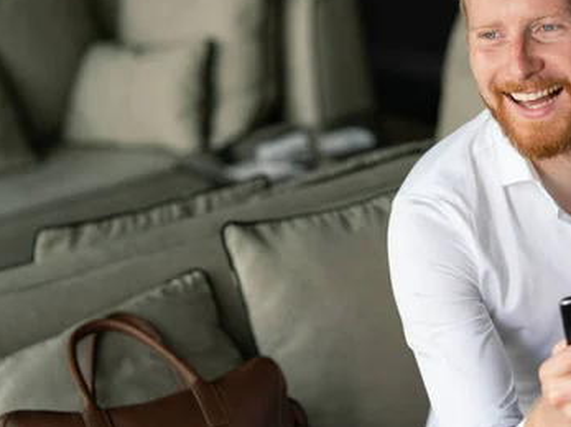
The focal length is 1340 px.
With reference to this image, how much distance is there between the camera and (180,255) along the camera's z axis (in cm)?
203

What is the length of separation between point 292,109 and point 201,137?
0.31 m

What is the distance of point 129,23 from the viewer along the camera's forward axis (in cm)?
397

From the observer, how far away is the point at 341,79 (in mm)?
3836

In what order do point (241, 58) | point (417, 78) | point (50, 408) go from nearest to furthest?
point (50, 408) < point (241, 58) < point (417, 78)

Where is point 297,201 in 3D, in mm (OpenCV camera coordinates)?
(18, -20, 2140)

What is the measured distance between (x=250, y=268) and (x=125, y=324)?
8.5 inches

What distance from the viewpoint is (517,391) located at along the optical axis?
1655mm

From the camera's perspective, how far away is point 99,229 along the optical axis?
2.15 m

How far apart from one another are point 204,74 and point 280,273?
1862 mm

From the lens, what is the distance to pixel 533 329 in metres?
1.61

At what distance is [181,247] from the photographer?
2.04 meters

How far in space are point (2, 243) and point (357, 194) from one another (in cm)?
141

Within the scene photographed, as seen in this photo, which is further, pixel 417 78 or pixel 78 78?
pixel 417 78

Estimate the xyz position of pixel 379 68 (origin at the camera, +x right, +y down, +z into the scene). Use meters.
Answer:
(0.35, -0.55, 5.04)

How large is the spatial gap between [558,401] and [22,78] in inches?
111

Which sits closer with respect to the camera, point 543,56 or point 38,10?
point 543,56

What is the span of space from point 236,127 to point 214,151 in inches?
3.8

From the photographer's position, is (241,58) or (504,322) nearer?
(504,322)

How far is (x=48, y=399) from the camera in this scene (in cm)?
184

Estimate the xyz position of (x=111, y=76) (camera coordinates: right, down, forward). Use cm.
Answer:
(-49, -38, 379)

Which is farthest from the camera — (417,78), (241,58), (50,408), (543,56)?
(417,78)

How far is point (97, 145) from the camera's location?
12.7 feet
